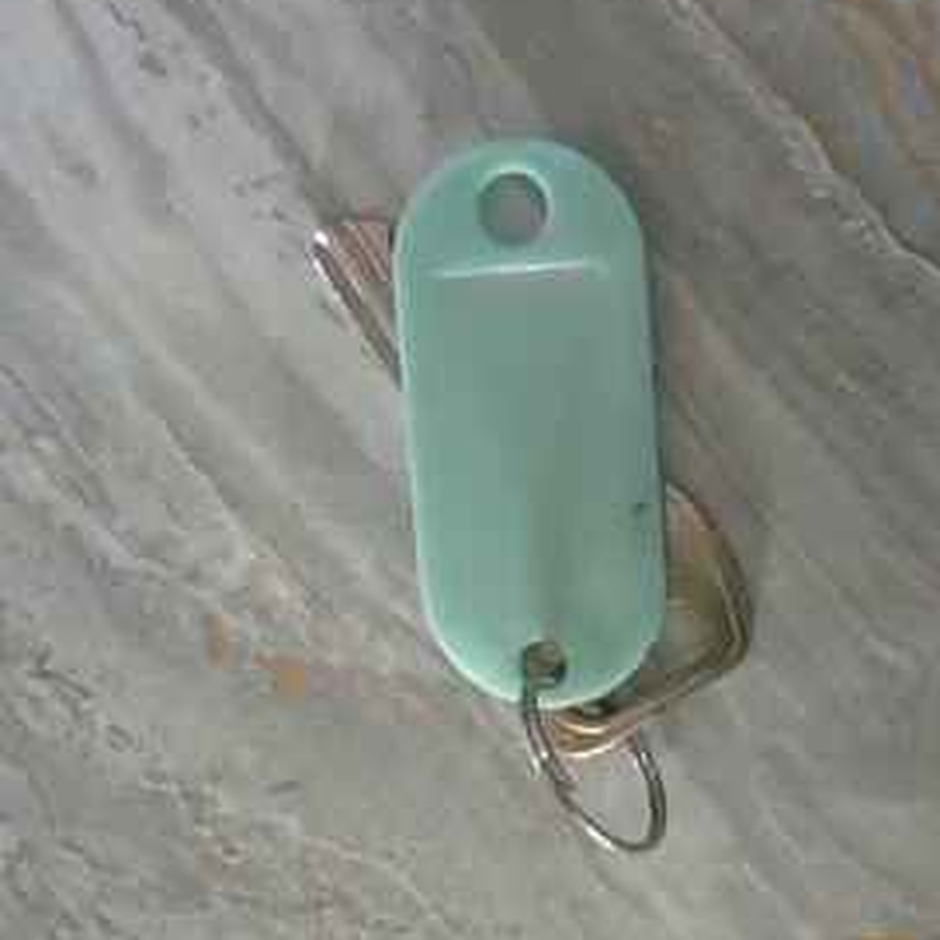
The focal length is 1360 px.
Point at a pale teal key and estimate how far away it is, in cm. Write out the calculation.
Location: (525, 320)
Opposite edges: (510, 140), (550, 704)
Span in pixels = √((550 - 510)² + (704 - 140)²) = 565 px
Physical span ≈ 5.0 cm
Depth = focal length × physical span / span in pixels = 1360 × 5.0 / 565 = 12.0 cm
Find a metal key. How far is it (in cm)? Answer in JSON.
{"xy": [348, 244], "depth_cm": 12.2}
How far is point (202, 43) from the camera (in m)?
0.12
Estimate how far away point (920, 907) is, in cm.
12.0
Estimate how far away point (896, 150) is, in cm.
11.0
